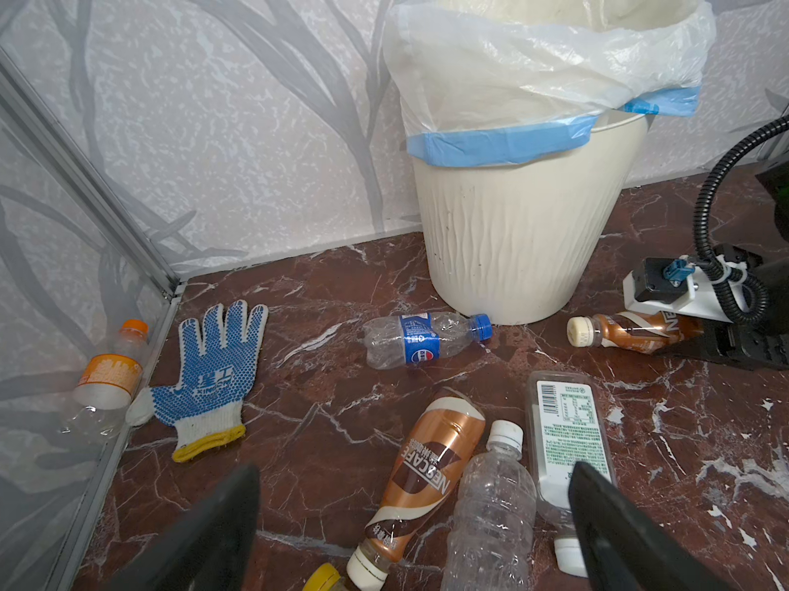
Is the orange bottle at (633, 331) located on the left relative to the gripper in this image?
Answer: No.
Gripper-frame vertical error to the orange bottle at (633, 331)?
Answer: The gripper's vertical error to the orange bottle at (633, 331), expressed in its own frame, is 0.109 meters down.
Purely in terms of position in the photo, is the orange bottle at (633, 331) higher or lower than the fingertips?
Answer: The orange bottle at (633, 331) is higher in the photo.
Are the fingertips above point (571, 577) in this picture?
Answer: Yes.
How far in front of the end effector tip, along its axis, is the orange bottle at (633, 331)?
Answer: To be level with the orange bottle at (633, 331), the gripper must still advance 0.244 meters.
